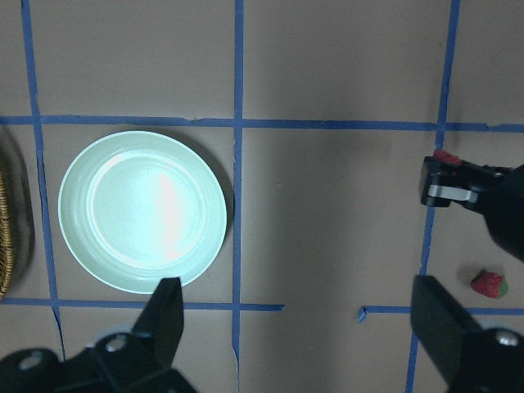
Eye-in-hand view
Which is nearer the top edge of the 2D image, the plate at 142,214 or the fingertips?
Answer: The plate at 142,214 is nearer the top of the 2D image than the fingertips.
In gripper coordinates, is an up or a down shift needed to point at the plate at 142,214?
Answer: Go down.
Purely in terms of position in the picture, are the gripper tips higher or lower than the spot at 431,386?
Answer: In the picture, the gripper tips appear higher than the spot at 431,386.
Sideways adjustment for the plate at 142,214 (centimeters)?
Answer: Something like 17.3 cm left.
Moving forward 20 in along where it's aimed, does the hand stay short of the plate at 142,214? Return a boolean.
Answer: false
